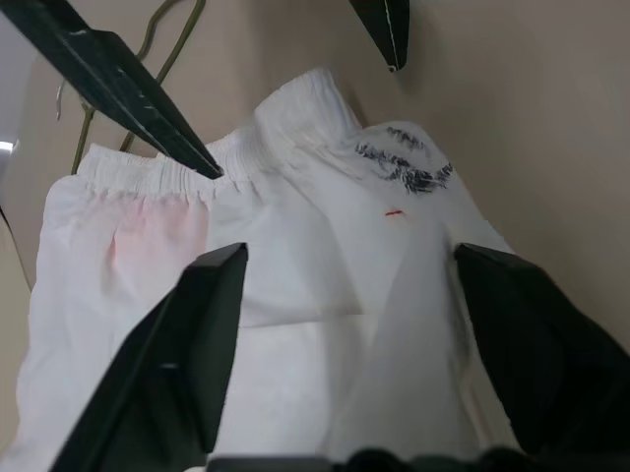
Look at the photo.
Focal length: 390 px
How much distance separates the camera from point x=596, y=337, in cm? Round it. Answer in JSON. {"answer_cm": 7}
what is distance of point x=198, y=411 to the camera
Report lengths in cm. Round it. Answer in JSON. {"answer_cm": 7}
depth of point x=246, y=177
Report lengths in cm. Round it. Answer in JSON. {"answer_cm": 18}
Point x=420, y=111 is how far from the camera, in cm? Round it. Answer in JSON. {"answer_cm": 14}
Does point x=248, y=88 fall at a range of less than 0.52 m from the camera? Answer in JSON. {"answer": true}
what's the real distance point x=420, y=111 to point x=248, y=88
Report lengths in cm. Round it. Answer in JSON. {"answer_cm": 11}
